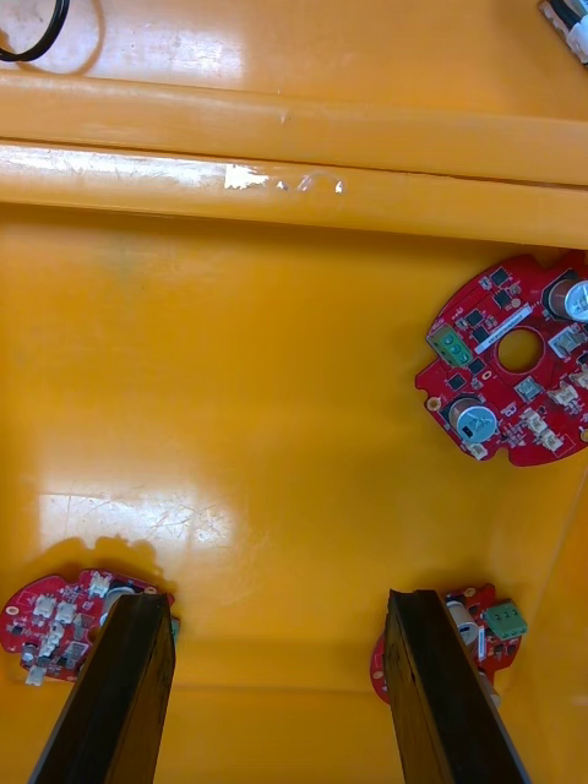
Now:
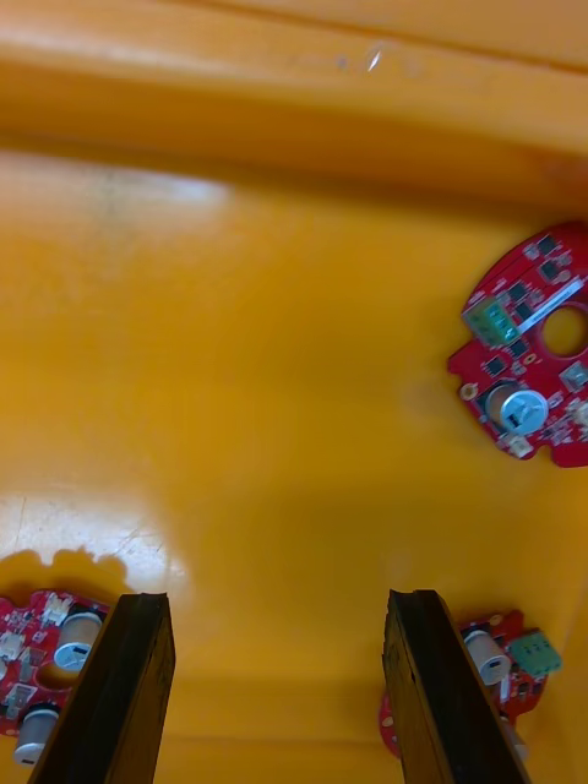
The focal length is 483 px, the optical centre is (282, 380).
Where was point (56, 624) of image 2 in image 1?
[100, 596]
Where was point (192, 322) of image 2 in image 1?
[197, 354]
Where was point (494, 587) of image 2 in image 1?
[468, 564]
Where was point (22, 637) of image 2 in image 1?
[74, 606]
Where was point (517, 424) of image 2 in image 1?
[470, 434]
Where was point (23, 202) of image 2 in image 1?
[54, 264]
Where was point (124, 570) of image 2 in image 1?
[153, 552]
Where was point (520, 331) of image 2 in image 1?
[476, 352]
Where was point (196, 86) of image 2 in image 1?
[178, 210]
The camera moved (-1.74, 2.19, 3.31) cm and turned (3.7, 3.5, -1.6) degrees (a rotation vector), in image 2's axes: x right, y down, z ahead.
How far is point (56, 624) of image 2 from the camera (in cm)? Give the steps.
In image 1: (100, 596)
Lens distortion: small
With the camera's turn undone = (100, 596) rotated by (-3.7, -3.5, 1.6) degrees = (52, 635)
Shift in y = 635 - 624 = 11 px
Pixels from centre = 635 - 380 = 255 px
Depth = (focal length × move down - pixels from centre × move ahead) / shift = (483 × 2.19 - 255 × 3.31) / 11 = (1057.77 - 844.05) / 11 = 213.72 / 11 = 19.4 cm
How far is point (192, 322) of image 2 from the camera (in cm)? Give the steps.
In image 1: (197, 354)
Lens distortion: small
With the camera's turn undone = (197, 354) rotated by (-3.7, -3.5, 1.6) degrees = (167, 382)
Shift in y = 382 - 322 = 60 px
Pixels from centre = 382 - 380 = 2 px
Depth = (focal length × move down - pixels from centre × move ahead) / shift = (483 × 2.19 - 2 × 3.31) / 60 = (1057.77 - 6.62) / 60 = 1051.15 / 60 = 17.5 cm
